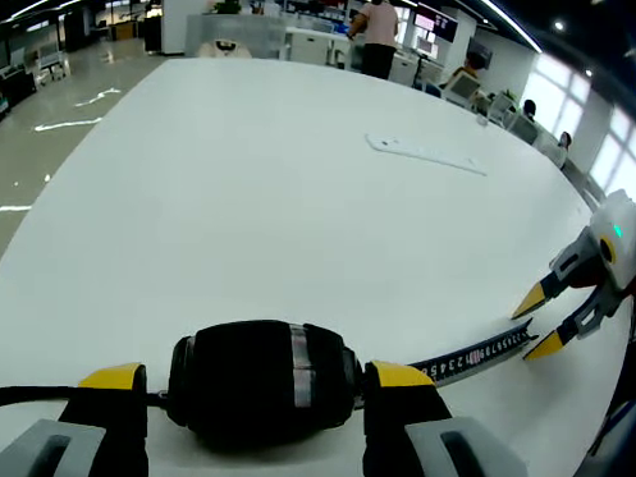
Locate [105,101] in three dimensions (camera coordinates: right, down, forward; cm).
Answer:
(-223.1, -153.4, 199.5)

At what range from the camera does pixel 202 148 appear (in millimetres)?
300

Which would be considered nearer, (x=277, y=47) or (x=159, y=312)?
(x=159, y=312)

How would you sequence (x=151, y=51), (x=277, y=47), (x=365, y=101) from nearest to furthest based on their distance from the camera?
1. (x=365, y=101)
2. (x=277, y=47)
3. (x=151, y=51)

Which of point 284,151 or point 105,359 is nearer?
point 105,359

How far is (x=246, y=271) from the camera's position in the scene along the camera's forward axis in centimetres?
20.2

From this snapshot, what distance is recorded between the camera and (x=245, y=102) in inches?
16.75

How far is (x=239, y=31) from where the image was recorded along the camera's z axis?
1118mm

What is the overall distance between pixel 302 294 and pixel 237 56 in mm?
1398

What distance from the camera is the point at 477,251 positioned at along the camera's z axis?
0.983 feet

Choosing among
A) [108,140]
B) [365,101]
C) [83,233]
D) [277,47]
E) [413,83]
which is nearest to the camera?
[83,233]

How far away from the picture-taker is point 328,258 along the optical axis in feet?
0.76

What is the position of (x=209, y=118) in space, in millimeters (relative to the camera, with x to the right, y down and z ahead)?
(-160, -186, 361)

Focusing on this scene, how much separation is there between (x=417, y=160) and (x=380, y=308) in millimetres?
303

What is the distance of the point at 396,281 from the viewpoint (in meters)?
0.23

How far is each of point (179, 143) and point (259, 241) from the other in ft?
0.62

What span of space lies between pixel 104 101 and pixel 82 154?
9.731 feet

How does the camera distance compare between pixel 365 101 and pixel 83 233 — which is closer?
pixel 83 233

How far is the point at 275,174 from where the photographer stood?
29.4 centimetres

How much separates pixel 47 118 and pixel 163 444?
3508 mm

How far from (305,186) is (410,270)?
0.463ft

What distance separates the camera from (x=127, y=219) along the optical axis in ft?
0.66

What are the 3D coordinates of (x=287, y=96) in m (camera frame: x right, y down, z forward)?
(-0.051, -0.283, 0.487)
